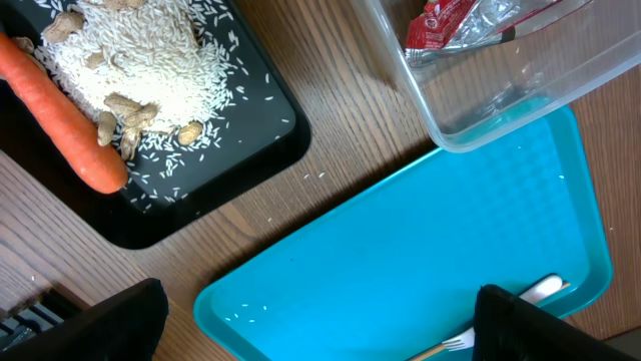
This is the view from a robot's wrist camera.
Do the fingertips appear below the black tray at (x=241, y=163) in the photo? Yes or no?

yes

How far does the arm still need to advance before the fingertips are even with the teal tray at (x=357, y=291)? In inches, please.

8.0 in

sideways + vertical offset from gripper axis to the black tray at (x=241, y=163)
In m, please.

left 0.069 m, down 0.038 m

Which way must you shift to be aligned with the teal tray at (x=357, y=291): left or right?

right

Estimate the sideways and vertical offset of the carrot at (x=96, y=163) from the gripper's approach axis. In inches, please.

left 6.6 in, down 0.9 in

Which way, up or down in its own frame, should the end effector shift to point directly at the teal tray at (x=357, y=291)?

down

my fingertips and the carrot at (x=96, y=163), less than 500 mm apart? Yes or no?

yes

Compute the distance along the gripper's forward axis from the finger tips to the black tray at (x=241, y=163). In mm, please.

189 mm

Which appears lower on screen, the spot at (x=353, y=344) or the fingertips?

the spot at (x=353, y=344)

